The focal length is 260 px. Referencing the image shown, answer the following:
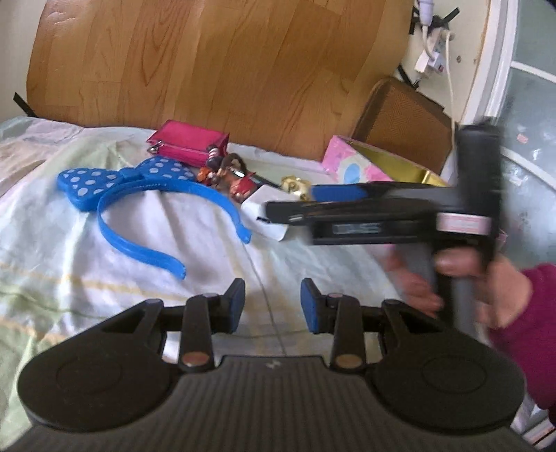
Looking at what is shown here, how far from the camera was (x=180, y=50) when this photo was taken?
354 mm

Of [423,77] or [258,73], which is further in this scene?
[423,77]

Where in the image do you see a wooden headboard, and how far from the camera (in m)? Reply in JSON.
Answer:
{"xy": [208, 62], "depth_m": 0.380}

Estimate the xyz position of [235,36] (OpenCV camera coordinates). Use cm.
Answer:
(-6.2, -32.7, 36.2)

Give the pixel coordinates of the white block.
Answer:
(272, 231)

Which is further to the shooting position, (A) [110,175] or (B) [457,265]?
(A) [110,175]

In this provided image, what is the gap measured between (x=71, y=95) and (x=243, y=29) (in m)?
0.344

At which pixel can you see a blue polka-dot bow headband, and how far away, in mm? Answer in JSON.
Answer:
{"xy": [139, 184], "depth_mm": 237}

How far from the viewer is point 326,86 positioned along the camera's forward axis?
18.34 inches

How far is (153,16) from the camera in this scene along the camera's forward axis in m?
0.301

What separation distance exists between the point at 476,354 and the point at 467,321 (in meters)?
0.119

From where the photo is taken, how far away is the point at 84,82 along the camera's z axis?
0.330 meters

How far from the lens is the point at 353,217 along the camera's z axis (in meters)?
0.158

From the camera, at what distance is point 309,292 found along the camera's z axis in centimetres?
12.3

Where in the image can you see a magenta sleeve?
[528, 313]

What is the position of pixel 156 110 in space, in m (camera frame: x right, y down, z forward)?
(-0.211, -0.208, 0.408)

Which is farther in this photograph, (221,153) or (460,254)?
(221,153)

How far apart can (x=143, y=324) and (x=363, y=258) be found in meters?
0.229

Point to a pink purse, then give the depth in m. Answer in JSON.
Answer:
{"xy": [188, 144], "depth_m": 0.309}

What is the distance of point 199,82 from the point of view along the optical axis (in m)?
0.401

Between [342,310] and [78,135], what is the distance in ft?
1.477

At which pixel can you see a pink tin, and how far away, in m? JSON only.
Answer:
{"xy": [350, 166], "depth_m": 0.411}

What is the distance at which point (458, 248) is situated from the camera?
5.36 inches
